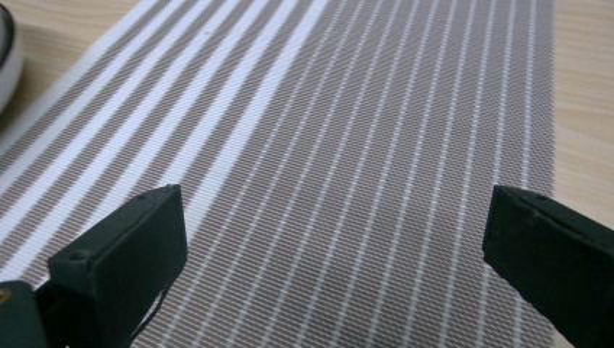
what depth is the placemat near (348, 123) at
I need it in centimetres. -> 17.5 cm
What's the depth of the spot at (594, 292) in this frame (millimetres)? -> 61 mm
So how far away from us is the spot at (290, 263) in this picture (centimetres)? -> 13.8 cm
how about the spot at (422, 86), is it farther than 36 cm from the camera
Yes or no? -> No
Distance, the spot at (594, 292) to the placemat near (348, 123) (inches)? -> 5.1 in
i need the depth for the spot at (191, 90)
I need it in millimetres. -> 197 mm
